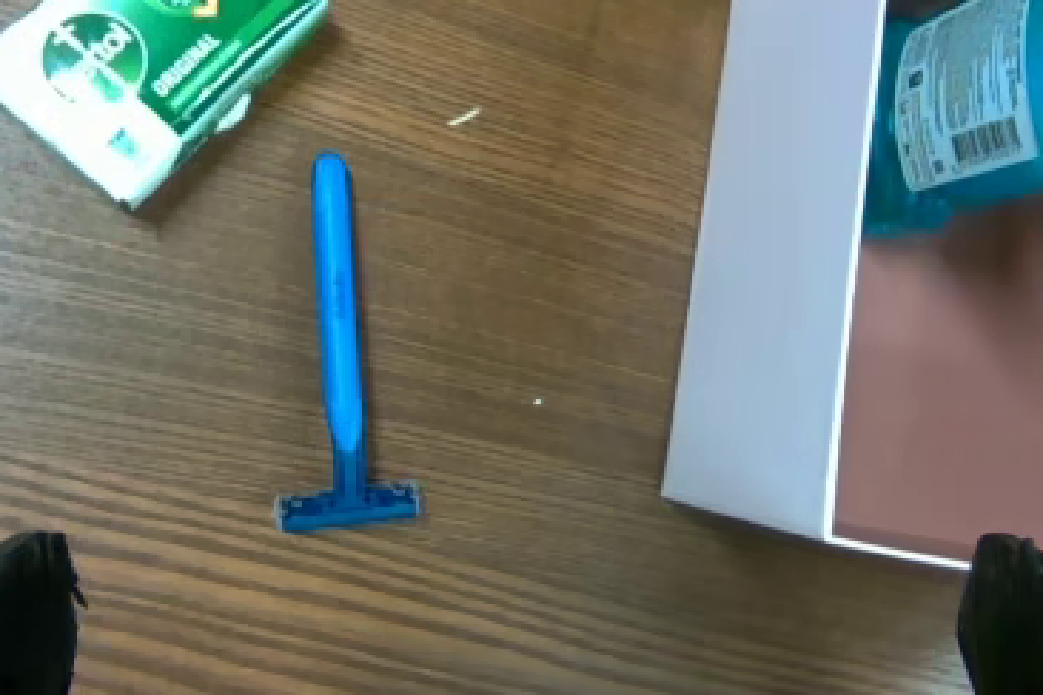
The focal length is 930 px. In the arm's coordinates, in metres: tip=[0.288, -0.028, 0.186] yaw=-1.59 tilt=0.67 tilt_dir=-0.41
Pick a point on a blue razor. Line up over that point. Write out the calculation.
Blue razor: at (360, 502)
Spot straight below the gripper: (334, 461)
Offset right in the picture: about 0.008 m
Offset up in the picture: about -0.012 m
Picture right, in the arm's axes = (cos(yaw), sin(yaw)) = (cos(-1.59), sin(-1.59)) = (-0.019, -1.000)
Picture up, in the arm's axes = (-sin(yaw), cos(yaw)) = (1.000, -0.019)
Move = offset right * picture right + offset up * picture up = 0.008 * (-0.019, -1.000) + (-0.012) * (1.000, -0.019) = (-0.012, -0.008) m
Goal = tip + move = (0.288, -0.028) + (-0.012, -0.008) = (0.276, -0.036) m
Distance to move = sqrt((-0.012)^2 + (-0.008)^2) = 0.014 m
Lined up before the move (within 0.02 m)? 0.014 < 0.02, so yes
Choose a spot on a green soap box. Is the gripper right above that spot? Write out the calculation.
Green soap box: at (143, 49)
Spot straight below the gripper: (334, 461)
Offset right in the picture: about -0.059 m
Offset up in the picture: about 0.115 m
Picture right, in the arm's axes = (cos(yaw), sin(yaw)) = (cos(-1.59), sin(-1.59)) = (-0.019, -1.000)
Picture up, in the arm's axes = (-sin(yaw), cos(yaw)) = (1.000, -0.019)
Move = offset right * picture right + offset up * picture up = -0.059 * (-0.019, -1.000) + 0.115 * (1.000, -0.019) = (0.116, 0.057) m
Goal = tip + move = (0.288, -0.028) + (0.116, 0.057) = (0.404, 0.029) m
Distance to move = sqrt(0.116^2 + 0.057^2) = 0.129 m
Lined up (within 0.02 m)? 0.129 >= 0.02, so no
